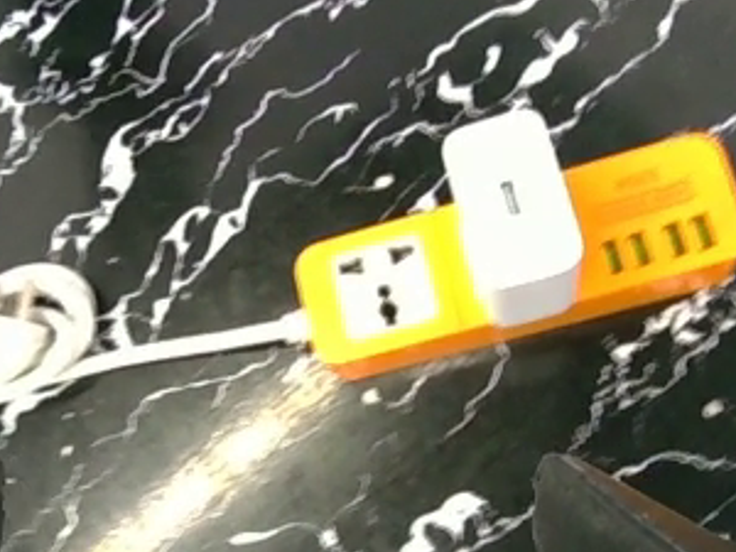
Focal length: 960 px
Would pulling the white charger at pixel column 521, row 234 toward the orange power strip mean dragging it to the right in the image? No.
Horizontally speaking, is the white charger between the orange power strip and the left edge of the image? No.
